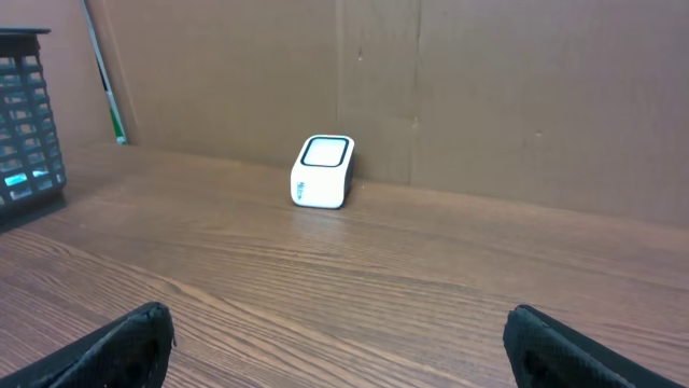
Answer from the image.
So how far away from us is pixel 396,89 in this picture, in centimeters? ~59.9 cm
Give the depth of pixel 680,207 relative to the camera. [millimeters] ~494 mm
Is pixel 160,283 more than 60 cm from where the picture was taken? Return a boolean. false
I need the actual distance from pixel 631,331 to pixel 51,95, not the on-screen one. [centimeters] ~116.9 cm
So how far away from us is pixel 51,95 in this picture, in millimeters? ~843 mm
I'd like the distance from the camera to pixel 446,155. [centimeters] ~60.8 cm
